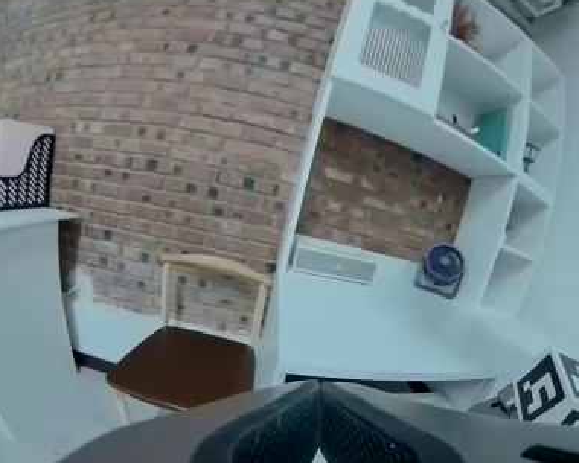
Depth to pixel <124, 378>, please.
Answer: 0.469 metres
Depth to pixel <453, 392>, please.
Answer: 0.329 metres
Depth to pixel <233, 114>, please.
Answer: 0.823 metres
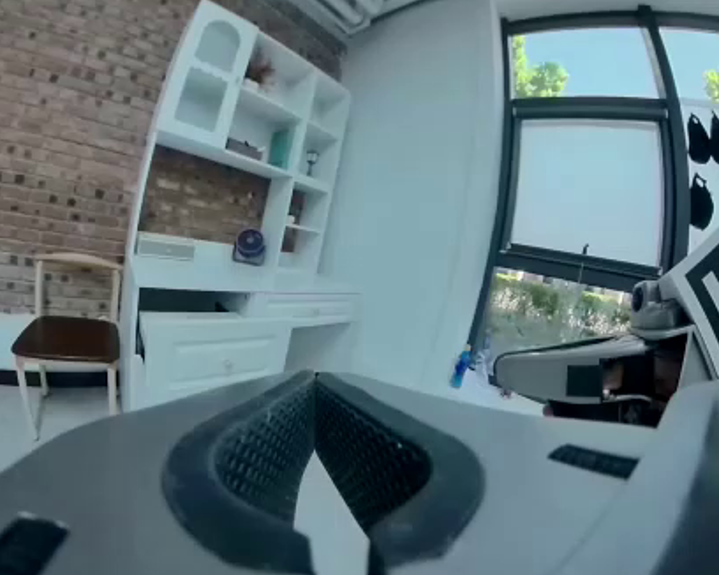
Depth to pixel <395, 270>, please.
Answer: 1.412 metres
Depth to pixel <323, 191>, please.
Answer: 1.482 metres
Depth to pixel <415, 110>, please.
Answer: 1.337 metres
